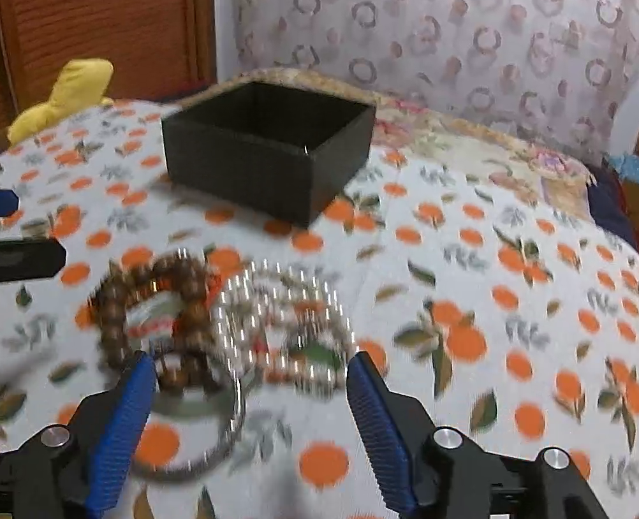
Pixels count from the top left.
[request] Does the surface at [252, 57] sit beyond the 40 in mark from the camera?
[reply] yes
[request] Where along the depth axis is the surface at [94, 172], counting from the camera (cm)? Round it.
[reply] about 31 cm
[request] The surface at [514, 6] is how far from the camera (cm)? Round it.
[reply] about 147 cm
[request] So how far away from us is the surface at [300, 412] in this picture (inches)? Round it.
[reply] about 7 in
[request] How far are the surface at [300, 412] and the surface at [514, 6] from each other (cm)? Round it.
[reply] about 211 cm
